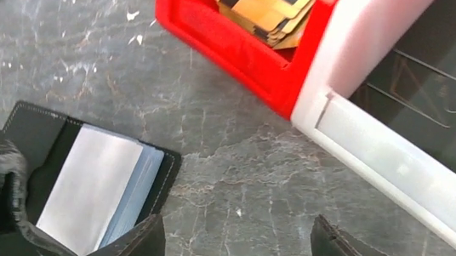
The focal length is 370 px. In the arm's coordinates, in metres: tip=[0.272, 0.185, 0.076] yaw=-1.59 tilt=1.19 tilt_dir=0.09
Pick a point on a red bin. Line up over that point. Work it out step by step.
Red bin: at (223, 47)
Spot straight below the gripper: (269, 242)
Gap right in the image: about -0.017 m
Gap up in the image: about 0.109 m
Image right, in the arm's axes = (cos(yaw), sin(yaw)) = (cos(-1.59), sin(-1.59)) = (-0.019, -1.000)
Image up, in the arm's axes = (-sin(yaw), cos(yaw)) = (1.000, -0.019)
Move = gap right * image right + gap up * image up = -0.017 * (-0.019, -1.000) + 0.109 * (1.000, -0.019) = (0.109, 0.015) m
New position = tip + move = (0.272, 0.185) + (0.109, 0.015) = (0.381, 0.200) m
Length of the move = sqrt(0.109^2 + 0.015^2) = 0.110 m
Lined up before moving (within 0.02 m)? 0.110 >= 0.02, so no
